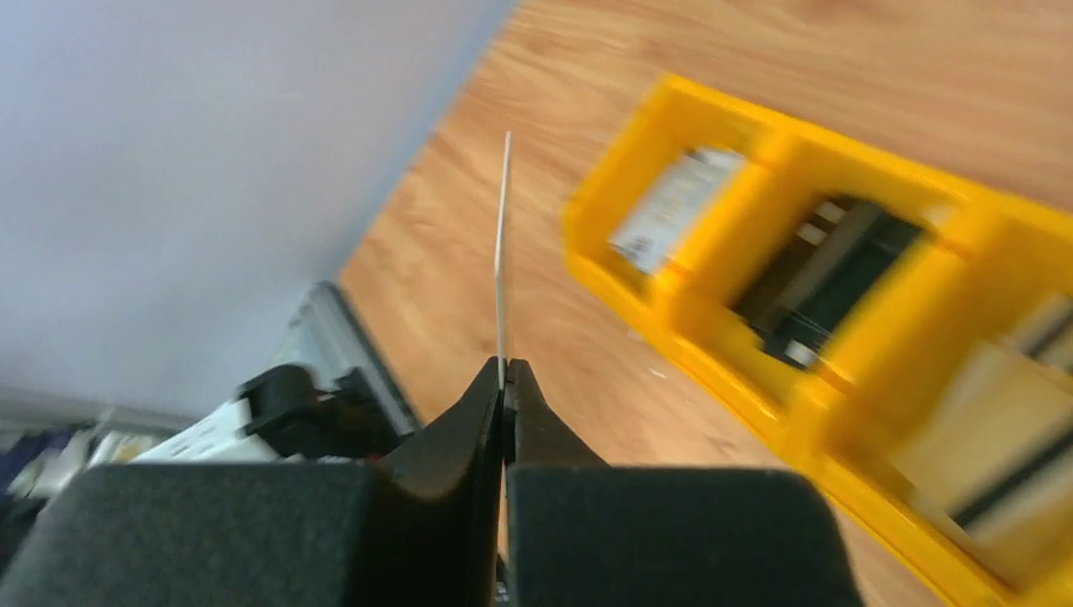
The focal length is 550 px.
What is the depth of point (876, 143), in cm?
38.9
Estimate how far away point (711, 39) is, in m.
0.514
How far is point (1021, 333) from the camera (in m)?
0.293
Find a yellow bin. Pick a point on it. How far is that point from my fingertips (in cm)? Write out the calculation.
Where the fingertips would meet: at (509, 372), depth: about 14.9 cm
Yellow bin: at (833, 414), depth: about 28.8 cm
Ahead = object depth - fingertip depth = 28.8 - 14.9 = 13.9 cm
Right of the fingertips: about 16.6 cm
Down from the fingertips: about 4.1 cm
Total distance = sqrt(ahead^2 + right^2 + down^2) = sqrt(13.9^2 + 16.6^2 + 4.1^2) = 22.0 cm
